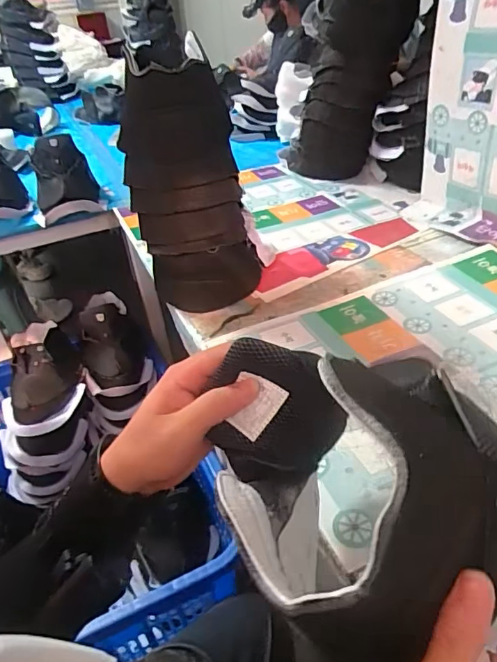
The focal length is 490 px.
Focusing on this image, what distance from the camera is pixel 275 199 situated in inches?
46.68

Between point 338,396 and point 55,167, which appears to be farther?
point 55,167

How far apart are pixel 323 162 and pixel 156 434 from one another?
42.60 inches

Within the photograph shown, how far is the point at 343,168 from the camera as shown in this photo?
1.263 m

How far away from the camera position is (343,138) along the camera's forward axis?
1.188 m

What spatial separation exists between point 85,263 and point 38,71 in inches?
37.50

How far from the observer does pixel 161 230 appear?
2.450 ft

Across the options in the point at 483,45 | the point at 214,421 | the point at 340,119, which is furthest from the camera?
the point at 340,119

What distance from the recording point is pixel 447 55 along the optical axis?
0.897m

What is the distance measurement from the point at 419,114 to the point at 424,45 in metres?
0.155

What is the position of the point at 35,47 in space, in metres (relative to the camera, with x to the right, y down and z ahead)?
(-0.991, -1.322, 2.297)

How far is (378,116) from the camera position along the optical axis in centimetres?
109.5

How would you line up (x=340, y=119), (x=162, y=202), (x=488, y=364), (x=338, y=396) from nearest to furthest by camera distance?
(x=338, y=396), (x=488, y=364), (x=162, y=202), (x=340, y=119)

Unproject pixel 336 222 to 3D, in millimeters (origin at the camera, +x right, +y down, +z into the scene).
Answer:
(187, -230, 1048)

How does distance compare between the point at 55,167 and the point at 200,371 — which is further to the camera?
the point at 55,167

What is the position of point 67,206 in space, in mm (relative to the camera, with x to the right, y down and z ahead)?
(-413, -284, 1128)

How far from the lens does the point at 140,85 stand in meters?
0.639

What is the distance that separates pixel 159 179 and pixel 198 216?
76 millimetres

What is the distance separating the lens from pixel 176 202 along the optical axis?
71.8cm

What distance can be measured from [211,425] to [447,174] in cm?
87.1

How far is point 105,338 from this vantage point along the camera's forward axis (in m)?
1.233

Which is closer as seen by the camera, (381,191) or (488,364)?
(488,364)

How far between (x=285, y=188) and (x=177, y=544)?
87.2cm
